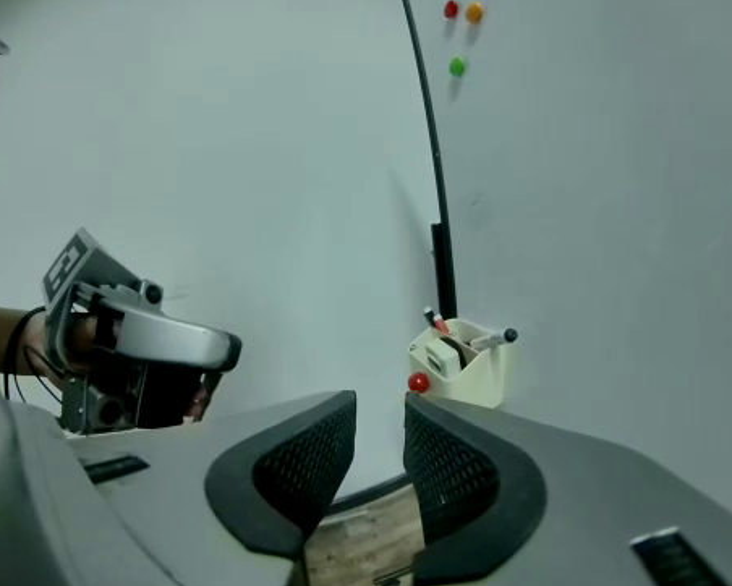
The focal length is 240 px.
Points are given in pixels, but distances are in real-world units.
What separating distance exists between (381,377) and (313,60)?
3.811ft

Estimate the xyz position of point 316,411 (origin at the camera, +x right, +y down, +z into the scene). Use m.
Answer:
(-0.019, 0.045, 0.089)

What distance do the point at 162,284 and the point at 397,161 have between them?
0.847 meters

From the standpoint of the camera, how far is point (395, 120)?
759 mm

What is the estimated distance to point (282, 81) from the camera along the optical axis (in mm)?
604

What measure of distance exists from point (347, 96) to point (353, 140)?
0.168 m

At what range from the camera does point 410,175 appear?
0.815m

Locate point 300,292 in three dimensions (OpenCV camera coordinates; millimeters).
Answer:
(-201, -1, 743)

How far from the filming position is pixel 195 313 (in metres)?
0.640

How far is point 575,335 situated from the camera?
23.6 centimetres

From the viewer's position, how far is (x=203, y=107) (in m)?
0.542

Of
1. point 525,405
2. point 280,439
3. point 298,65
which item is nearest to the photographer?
point 280,439

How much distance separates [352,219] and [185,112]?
0.626 meters

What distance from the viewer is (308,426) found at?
0.079 meters

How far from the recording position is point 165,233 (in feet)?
1.900

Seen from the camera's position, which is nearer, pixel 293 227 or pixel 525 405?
pixel 525 405

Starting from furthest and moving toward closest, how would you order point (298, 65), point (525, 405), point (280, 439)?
1. point (298, 65)
2. point (525, 405)
3. point (280, 439)

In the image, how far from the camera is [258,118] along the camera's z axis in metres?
0.608

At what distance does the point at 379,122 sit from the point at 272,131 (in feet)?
1.215

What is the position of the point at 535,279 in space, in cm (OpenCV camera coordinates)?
(22.5, -1.4, 28.4)

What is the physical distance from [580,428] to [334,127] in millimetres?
935

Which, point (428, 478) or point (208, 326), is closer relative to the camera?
point (428, 478)

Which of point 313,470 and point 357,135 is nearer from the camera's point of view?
point 313,470
